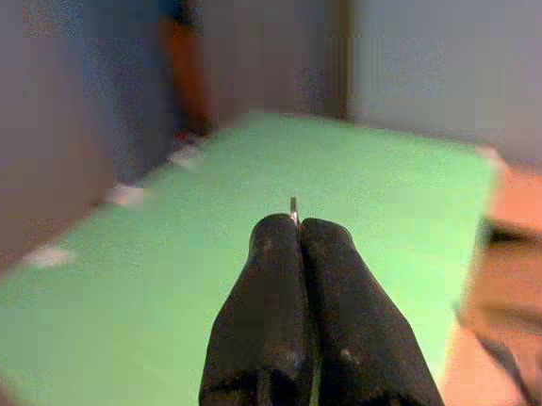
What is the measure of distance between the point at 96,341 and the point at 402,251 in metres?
0.320

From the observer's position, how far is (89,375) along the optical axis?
327mm

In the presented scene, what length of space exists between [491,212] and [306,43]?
52.6 cm

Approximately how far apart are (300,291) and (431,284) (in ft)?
1.157

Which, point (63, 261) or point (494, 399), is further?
point (63, 261)

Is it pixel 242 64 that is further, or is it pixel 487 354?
pixel 242 64

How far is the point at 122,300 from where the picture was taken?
39.2 cm

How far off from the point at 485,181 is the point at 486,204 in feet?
0.171

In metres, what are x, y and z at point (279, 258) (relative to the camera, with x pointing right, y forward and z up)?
(0.002, 0.074, -0.011)

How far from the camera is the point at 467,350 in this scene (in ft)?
1.080

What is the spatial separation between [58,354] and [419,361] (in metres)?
0.376

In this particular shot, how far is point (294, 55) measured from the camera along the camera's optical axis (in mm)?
836

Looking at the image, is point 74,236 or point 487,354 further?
point 74,236

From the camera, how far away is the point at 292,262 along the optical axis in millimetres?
73

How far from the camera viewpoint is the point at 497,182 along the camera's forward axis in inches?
20.15

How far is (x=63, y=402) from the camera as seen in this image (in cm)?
30.9

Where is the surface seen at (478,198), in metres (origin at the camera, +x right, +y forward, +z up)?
(0.262, 0.486, 0.006)

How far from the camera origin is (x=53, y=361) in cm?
34.2

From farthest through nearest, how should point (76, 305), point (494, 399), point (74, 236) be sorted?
point (74, 236) → point (76, 305) → point (494, 399)

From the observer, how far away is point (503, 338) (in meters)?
0.358

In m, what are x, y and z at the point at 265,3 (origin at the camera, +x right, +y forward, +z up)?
(-0.012, 0.810, 0.423)

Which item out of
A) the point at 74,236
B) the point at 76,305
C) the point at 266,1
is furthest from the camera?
the point at 266,1

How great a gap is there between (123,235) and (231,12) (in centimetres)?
60.9
